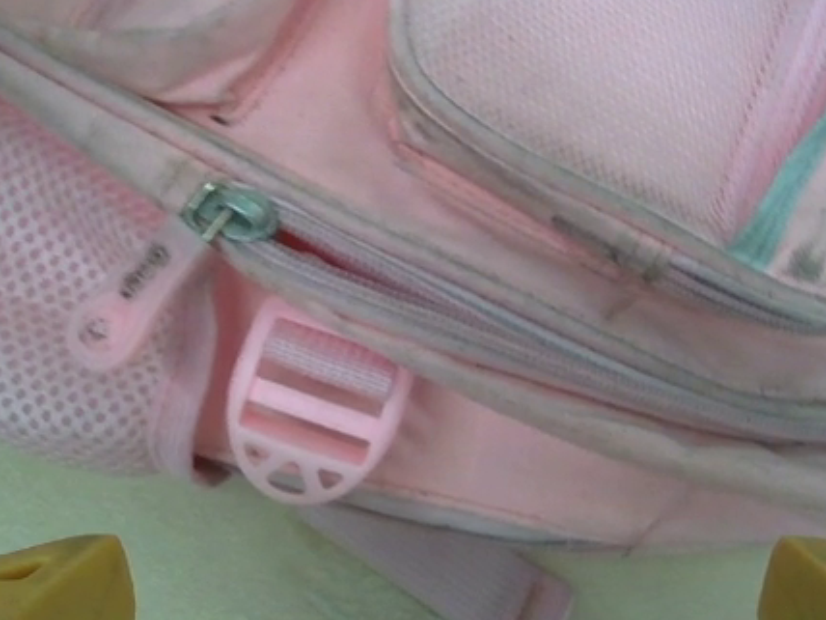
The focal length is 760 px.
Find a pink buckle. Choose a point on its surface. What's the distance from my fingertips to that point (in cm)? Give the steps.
Where the fingertips would meet: at (446, 572), depth ≈ 9.4 cm
Pink buckle: at (315, 400), depth ≈ 14.5 cm
Forward = object depth − fingertip depth = 14.5 − 9.4 = 5.1 cm
Right of the fingertips ≈ -2.5 cm
Down from the fingertips ≈ -1.4 cm
Total distance = √(forward² + right² + down²) = √(5.1² + (-2.5)² + (-1.4)²) = 5.8 cm
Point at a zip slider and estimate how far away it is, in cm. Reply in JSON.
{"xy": [112, 323], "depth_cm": 14.8}
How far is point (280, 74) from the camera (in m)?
0.163
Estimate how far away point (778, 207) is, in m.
0.165
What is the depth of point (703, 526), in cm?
17.3
